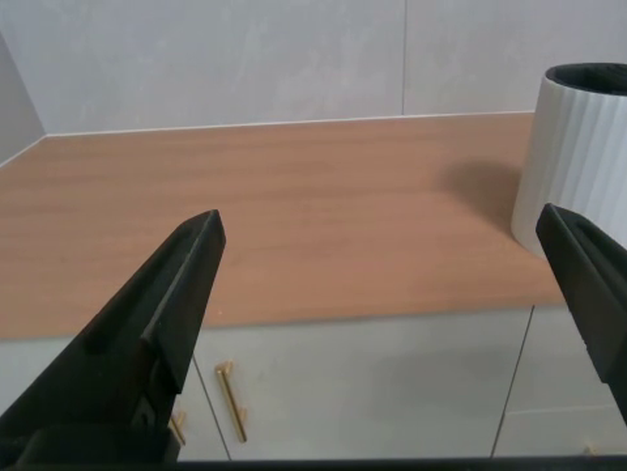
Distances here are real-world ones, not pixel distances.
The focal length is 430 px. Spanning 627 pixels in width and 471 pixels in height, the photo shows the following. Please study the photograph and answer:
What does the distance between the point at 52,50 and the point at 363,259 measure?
784mm

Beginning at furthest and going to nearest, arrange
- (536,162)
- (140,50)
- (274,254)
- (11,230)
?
(140,50) → (11,230) → (274,254) → (536,162)

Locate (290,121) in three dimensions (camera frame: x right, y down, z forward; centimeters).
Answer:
(-4.7, -25.0, 94.2)

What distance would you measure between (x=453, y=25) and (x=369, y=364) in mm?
689

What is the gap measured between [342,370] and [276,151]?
0.449m

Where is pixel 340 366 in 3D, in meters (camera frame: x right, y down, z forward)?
(0.033, 0.156, 0.503)

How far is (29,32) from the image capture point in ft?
2.832

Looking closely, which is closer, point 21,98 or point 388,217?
point 388,217

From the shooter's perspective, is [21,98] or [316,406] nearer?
[316,406]

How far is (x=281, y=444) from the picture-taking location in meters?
0.619

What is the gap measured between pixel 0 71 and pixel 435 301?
2.901 feet

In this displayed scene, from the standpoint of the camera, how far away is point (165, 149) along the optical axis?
2.785 feet

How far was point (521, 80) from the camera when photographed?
875mm

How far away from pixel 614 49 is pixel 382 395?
2.815 ft

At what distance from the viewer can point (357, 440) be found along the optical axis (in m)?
0.613

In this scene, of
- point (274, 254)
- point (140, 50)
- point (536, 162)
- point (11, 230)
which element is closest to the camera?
point (536, 162)

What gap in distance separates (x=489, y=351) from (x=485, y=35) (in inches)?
25.79

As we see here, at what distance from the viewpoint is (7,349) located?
49.2 centimetres

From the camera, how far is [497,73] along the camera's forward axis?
0.868m

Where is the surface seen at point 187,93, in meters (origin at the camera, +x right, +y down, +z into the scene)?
(-0.260, -0.296, 0.916)

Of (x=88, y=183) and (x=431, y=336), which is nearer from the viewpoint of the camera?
(x=431, y=336)

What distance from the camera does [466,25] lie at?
2.693 feet

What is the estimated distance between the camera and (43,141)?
3.057ft
